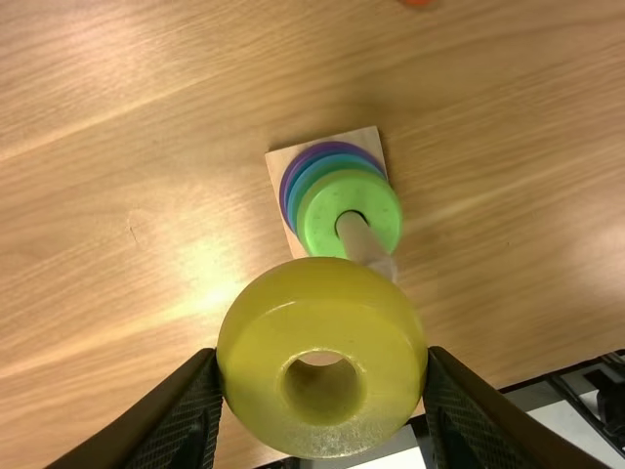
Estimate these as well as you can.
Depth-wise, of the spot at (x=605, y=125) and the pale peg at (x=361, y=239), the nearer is the pale peg at (x=361, y=239).
